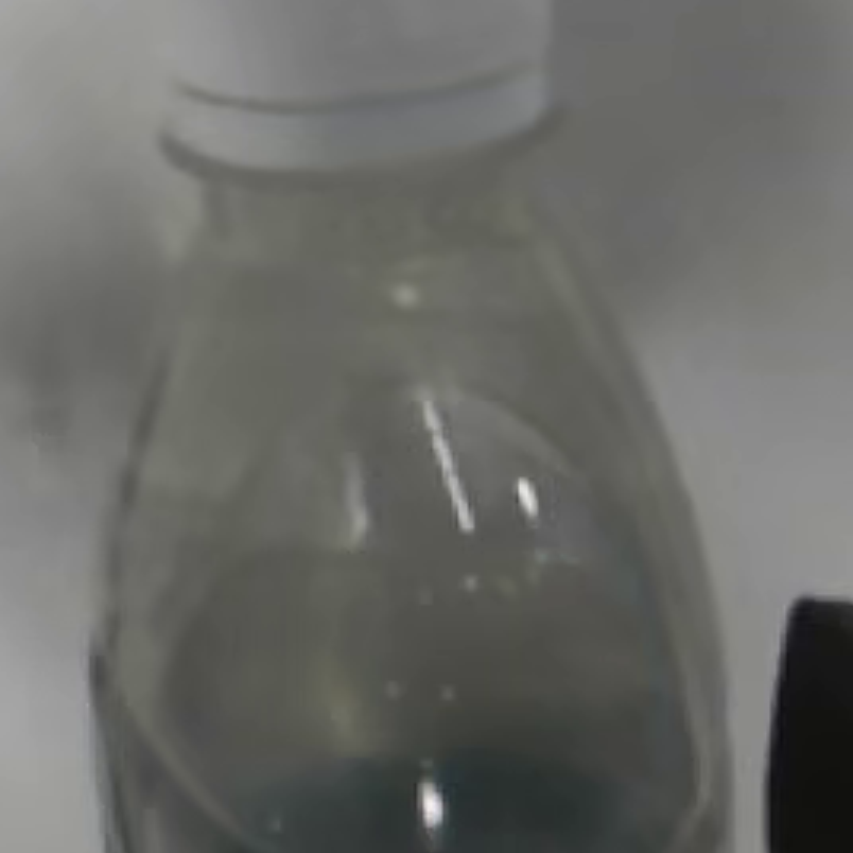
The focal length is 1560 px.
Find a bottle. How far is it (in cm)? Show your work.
Location: (412, 717)
Edges: (120, 506), (680, 491)
Span in the image = √((680 − 120)² + (506 − 491)²) = 560 px
Real span ≈ 6.3 cm
Depth = focal length × real span / span in the image = 1560 × 6.3 / 560 = 17.6 cm
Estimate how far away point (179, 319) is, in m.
0.166
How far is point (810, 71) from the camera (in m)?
0.162
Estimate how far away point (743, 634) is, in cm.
18.7
